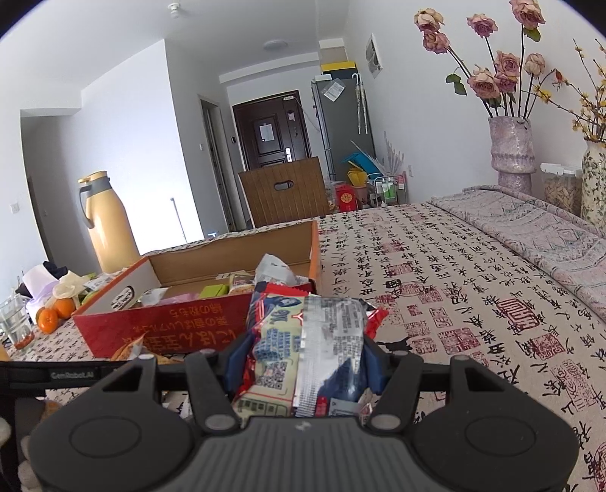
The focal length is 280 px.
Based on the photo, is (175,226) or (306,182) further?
(175,226)

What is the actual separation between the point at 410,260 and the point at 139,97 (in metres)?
3.277

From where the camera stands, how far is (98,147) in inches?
95.74

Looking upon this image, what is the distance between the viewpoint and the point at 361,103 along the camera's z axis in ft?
8.698

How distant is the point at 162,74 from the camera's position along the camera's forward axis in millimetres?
2140

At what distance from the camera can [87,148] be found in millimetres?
2424

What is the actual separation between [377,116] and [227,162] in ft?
7.909

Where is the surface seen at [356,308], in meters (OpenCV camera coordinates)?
(0.024, 0.016, 0.128)

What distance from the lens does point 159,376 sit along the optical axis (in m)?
0.080

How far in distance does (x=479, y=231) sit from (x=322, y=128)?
9.368 ft

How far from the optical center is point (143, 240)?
2885 mm

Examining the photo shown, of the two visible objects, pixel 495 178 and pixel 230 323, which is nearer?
pixel 230 323

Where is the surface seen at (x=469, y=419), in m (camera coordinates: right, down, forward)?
(0.038, 0.034, 0.051)

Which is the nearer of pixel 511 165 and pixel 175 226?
pixel 511 165

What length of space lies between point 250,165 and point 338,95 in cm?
239.8

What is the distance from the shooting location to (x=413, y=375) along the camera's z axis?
0.077 m

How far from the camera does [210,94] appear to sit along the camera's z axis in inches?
131.85

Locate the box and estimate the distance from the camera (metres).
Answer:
[171, 326], 0.263 metres
